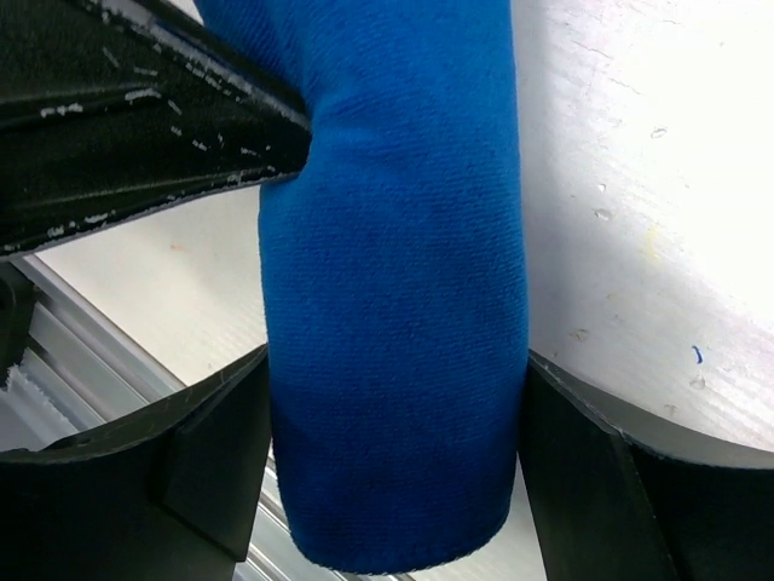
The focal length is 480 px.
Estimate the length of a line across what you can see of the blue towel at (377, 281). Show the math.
True size: about 6.2 cm
Edge pixels: (264, 287), (524, 274)
Apparent size = sqrt((524 - 264)^2 + (287 - 274)^2) = 260 px
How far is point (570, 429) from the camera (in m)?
0.097
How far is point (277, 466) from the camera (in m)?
0.118
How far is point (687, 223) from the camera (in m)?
0.127
